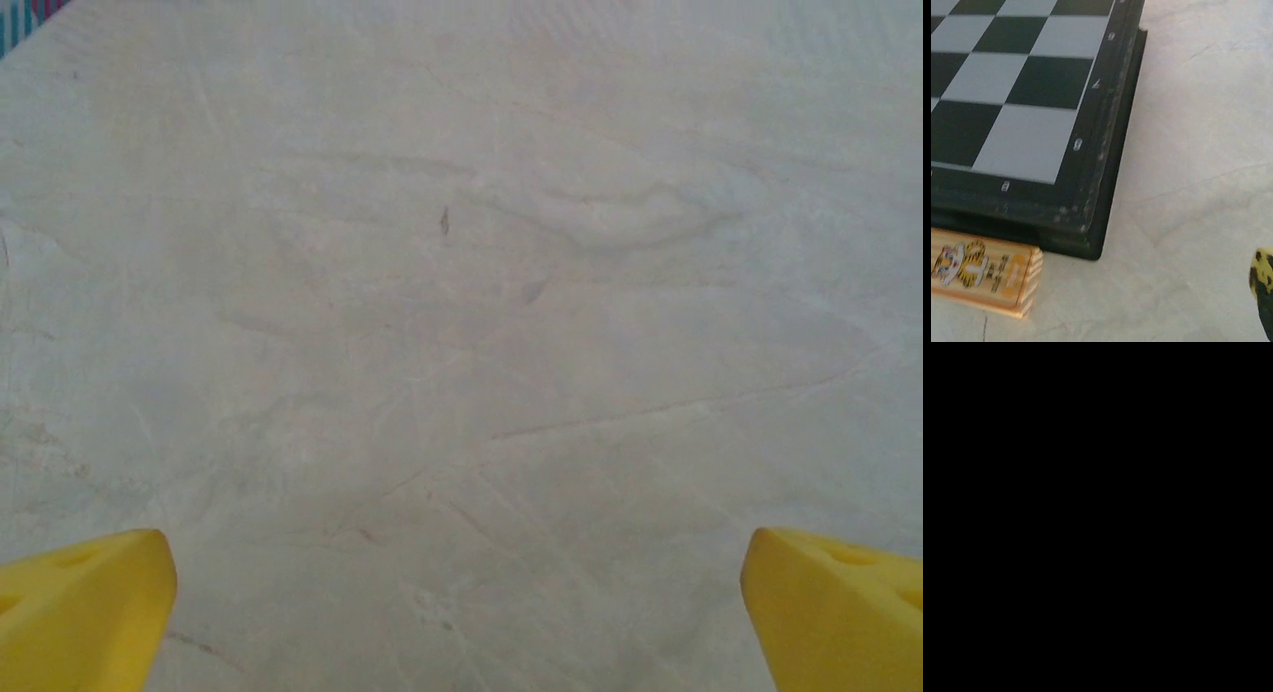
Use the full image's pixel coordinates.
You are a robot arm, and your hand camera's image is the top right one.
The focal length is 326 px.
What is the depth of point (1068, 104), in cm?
16.2
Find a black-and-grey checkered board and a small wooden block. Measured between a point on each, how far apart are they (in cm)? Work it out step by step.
Black-and-grey checkered board: pixel (970, 78), depth ≈ 18.6 cm
Small wooden block: pixel (982, 271), depth ≈ 14.5 cm
Gap in the image plane ≈ 9.7 cm
Depth gap = 18.6 - 14.5 = 4.1 cm
Straight-line distance = √(gap in the image plane² + depth gap²) = √(9.7² + 4.1²) = 10.5 cm
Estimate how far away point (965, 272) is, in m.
0.146
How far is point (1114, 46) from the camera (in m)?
0.184
